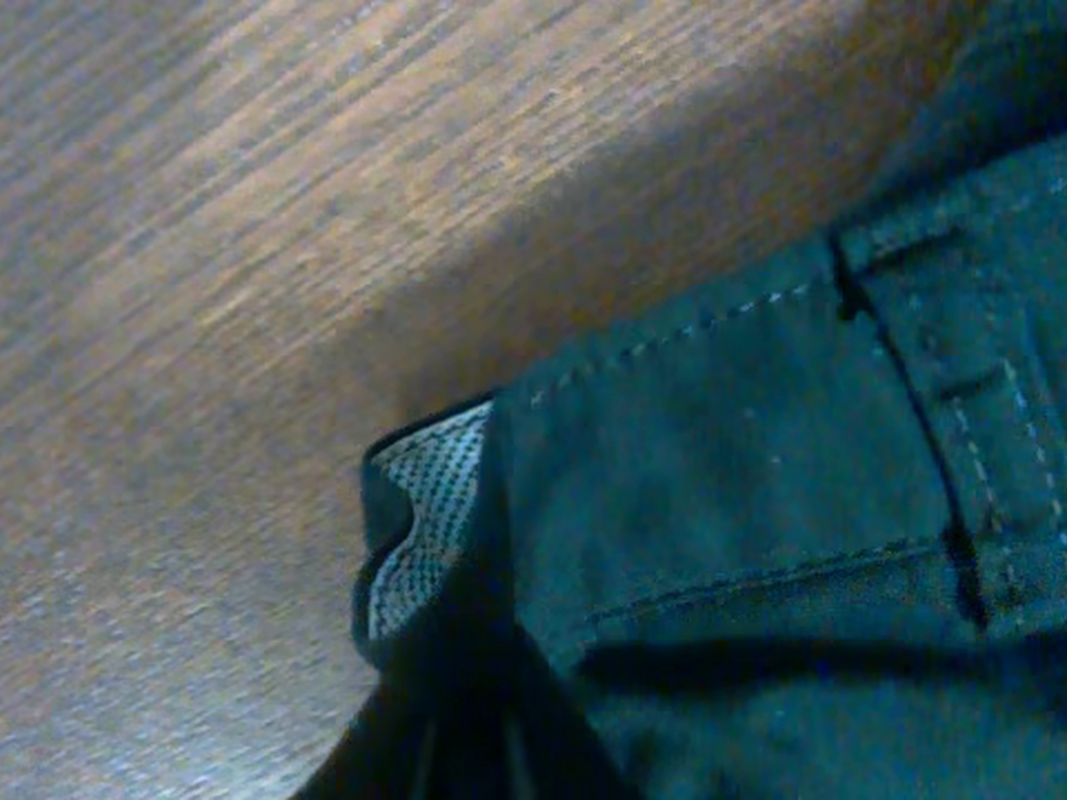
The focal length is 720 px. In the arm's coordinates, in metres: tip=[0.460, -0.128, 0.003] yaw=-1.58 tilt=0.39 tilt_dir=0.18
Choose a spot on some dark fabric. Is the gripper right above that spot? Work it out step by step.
Dark fabric: pixel (816, 587)
Spot straight below the gripper: (469, 662)
Gap right in the picture ≈ 0.046 m
Gap up in the picture ≈ 0.009 m
Picture right, in the arm's axes = (cos(yaw), sin(yaw)) = (cos(-1.58), sin(-1.58)) = (-0.009, -1.000)
Picture up, in the arm's axes = (-sin(yaw), cos(yaw)) = (1.000, -0.009)
Move = gap right × picture right + gap up × picture up = 0.046 × (-0.009, -1.000) + 0.009 × (1.000, -0.009) = (0.009, -0.046) m
Goal = tip + move = (0.460, -0.128) + (0.009, -0.046) = (0.469, -0.174) m
Distance to move = √(0.009² + (-0.046)²) = 0.047 m
Lined up (within 0.02 m)? 0.047 ≥ 0.02, so no
